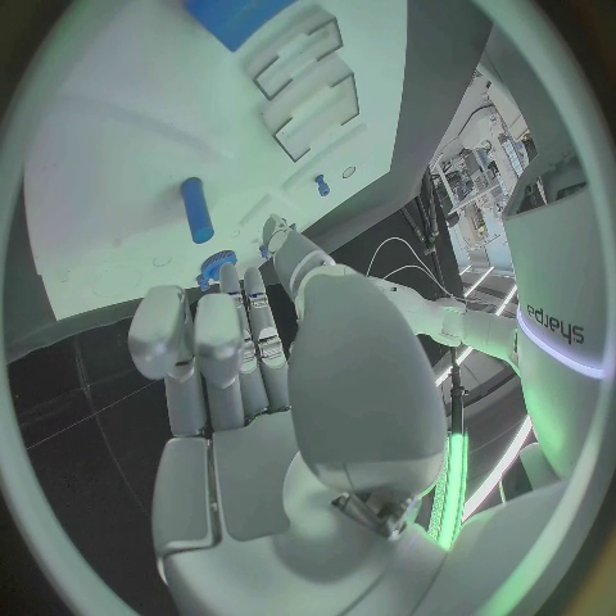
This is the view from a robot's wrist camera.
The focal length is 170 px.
How far is pixel (159, 254) to pixel (368, 221)? (Unit: millimetres)
604
How far is pixel (401, 205) to pixel (388, 211)? (Unit: millimetres)
84
How far is pixel (427, 143) to pixel (207, 235)? (Unit: millimetres)
376
What distance separates pixel (159, 254) from the camera? (Unit: millimetres)
159
Checking: how far is pixel (207, 235) from my camera right now? (Unit: millimetres)
108
